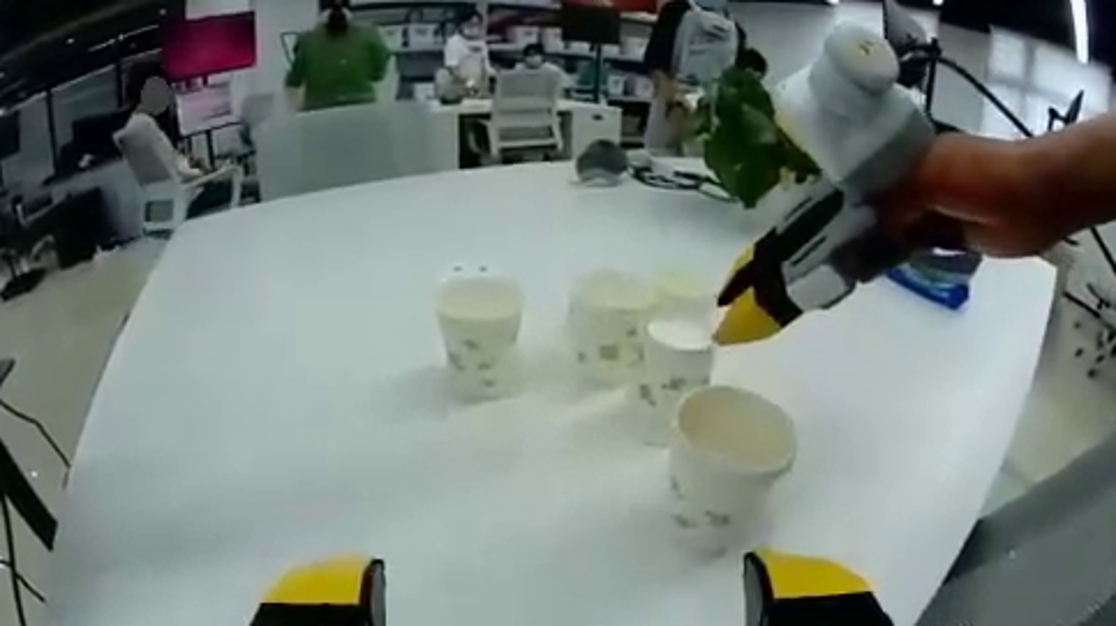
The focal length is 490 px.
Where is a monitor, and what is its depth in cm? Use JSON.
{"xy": [218, 45], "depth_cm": 168.7}
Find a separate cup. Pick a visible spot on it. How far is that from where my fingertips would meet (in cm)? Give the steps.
Where the fingertips would meet: at (553, 525), depth: about 12.4 cm
Separate cup: at (675, 340), depth: about 36.2 cm
Ahead = object depth - fingertip depth = 36.2 - 12.4 = 23.8 cm
Right of the fingertips: about 8.8 cm
Down from the fingertips: about -4.8 cm
Straight-line distance = sqrt(ahead^2 + right^2 + down^2) = sqrt(23.8^2 + 8.8^2 + (-4.8)^2) = 25.8 cm
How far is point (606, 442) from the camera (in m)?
0.379
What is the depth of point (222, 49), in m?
1.719
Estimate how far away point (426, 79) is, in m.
3.693
